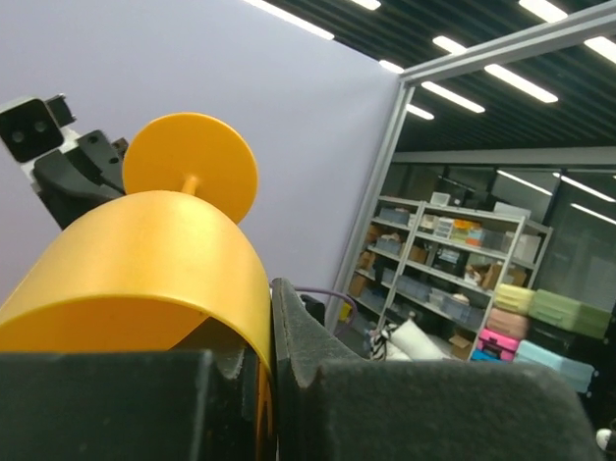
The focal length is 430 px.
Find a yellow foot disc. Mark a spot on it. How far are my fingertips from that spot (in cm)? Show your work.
Where the fingertips would meet: pixel (265, 282), depth ~ 14.9 cm
Yellow foot disc: pixel (189, 156), depth ~ 23.1 cm
Forward = object depth - fingertip depth = 23.1 - 14.9 = 8.2 cm
Right of the fingertips ~ -4.2 cm
Down from the fingertips ~ -5.8 cm
Distance = sqrt(forward**2 + right**2 + down**2) = sqrt(8.2**2 + (-4.2)**2 + (-5.8)**2) = 10.9 cm
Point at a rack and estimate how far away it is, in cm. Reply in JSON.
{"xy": [513, 225], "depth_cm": 401.3}
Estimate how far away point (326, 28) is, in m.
3.536
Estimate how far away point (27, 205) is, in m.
0.751
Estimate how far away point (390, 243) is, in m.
5.049
